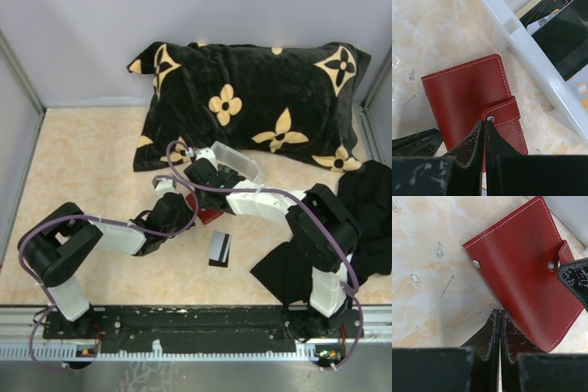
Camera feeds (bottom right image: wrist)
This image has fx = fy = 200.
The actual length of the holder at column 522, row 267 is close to 4.1 inches.
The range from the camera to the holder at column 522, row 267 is 5.7 inches.
